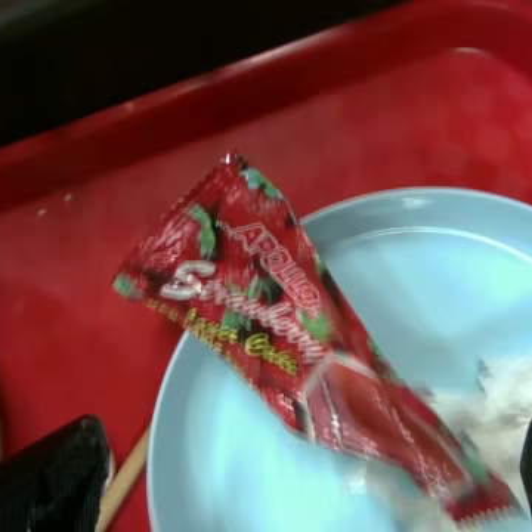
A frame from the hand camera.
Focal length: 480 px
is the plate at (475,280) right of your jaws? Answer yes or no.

Yes.

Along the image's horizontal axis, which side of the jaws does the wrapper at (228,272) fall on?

left

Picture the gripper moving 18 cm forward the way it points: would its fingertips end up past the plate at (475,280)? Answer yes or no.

Yes.

